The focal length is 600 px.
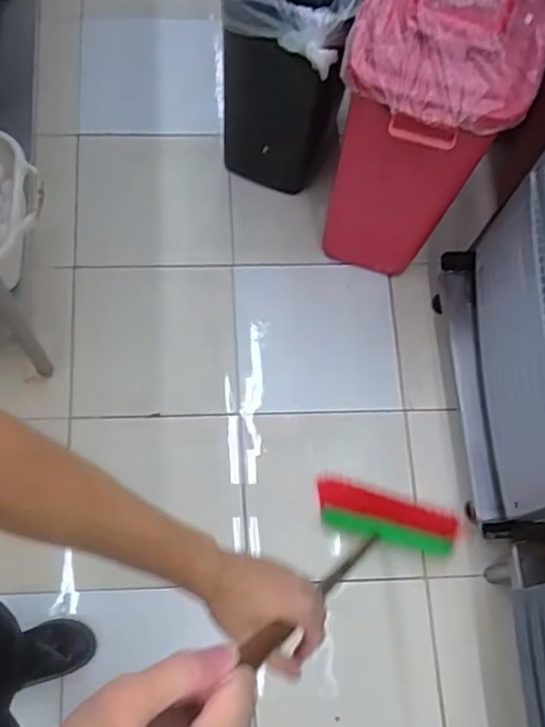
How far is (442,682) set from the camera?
1254mm

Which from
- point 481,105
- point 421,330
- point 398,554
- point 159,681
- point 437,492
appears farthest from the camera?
point 421,330

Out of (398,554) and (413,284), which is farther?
(413,284)

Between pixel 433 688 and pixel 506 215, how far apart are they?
1.05 meters

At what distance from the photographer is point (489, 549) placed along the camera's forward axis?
133.2 centimetres

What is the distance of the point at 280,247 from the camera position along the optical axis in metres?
1.64

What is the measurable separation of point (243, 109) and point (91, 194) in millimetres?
481

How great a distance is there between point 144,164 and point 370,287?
694 millimetres

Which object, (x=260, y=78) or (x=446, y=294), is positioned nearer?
(x=260, y=78)

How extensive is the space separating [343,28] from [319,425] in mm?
779

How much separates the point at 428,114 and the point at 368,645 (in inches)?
41.05

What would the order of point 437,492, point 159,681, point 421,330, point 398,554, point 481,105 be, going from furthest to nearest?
point 421,330 > point 437,492 > point 398,554 > point 481,105 > point 159,681

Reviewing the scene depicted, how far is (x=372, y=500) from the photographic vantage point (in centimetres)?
137.6

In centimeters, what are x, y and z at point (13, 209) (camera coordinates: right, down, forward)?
(-55.3, -31.4, 132.3)

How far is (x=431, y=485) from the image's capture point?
148.7 centimetres

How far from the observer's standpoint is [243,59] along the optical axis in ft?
4.42

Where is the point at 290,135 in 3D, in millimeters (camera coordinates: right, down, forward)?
(35, -518, 1558)

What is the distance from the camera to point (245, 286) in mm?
1642

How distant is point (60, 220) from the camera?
5.375ft

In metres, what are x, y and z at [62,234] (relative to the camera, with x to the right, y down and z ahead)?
(-0.551, -0.320, 1.621)

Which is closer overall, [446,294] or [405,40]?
[405,40]

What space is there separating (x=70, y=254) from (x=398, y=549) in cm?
109.5

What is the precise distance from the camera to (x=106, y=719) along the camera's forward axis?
25.1 centimetres
